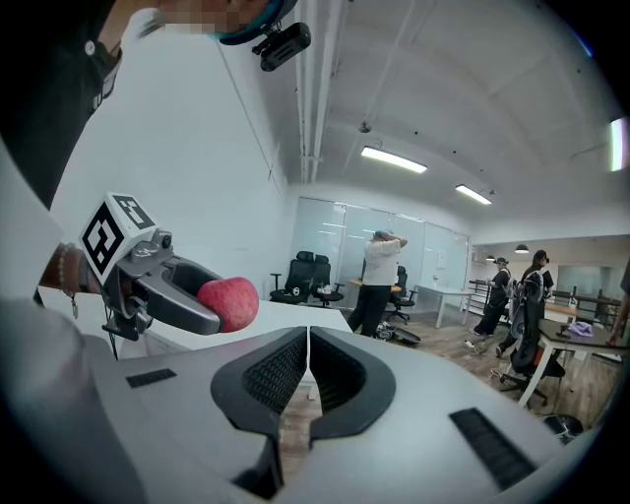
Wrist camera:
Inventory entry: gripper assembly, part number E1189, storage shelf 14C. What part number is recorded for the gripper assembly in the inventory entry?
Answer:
Part number E1189
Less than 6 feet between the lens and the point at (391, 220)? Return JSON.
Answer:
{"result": false}
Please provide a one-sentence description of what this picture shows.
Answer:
A wide-angle view from a gripper's camera shows a second hand-held gripper grasping a round red fruit beside a white table, with several people, desks and office chairs in the room beyond.
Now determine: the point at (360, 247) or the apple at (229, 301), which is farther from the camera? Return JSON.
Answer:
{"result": "point at (360, 247)"}
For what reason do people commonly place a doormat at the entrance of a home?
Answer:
A doormat allows people to wipe dirt and moisture from their shoes before entering.
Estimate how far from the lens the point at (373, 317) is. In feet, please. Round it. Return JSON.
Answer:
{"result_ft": 6}
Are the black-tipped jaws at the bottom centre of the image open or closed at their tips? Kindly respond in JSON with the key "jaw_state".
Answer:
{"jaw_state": "closed"}
